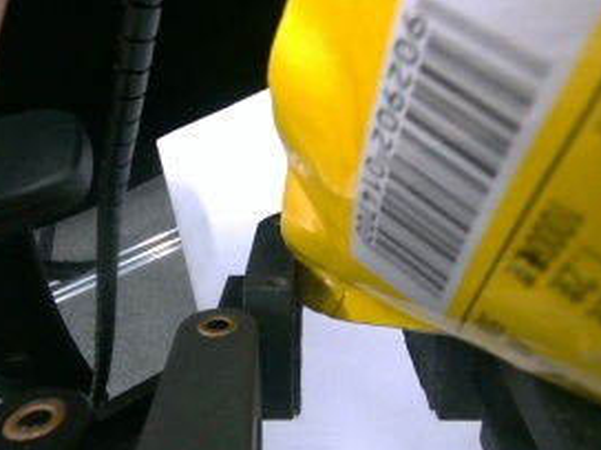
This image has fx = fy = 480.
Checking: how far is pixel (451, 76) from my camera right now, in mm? Roughly 49 mm.
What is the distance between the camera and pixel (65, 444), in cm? Maybe 5.7 cm.
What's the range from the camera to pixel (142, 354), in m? The depth is 1.057 m.
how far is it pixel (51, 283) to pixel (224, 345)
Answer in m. Roughly 1.349 m.
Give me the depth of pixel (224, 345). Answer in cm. About 7.0 cm from the camera.
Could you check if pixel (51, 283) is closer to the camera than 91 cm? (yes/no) no
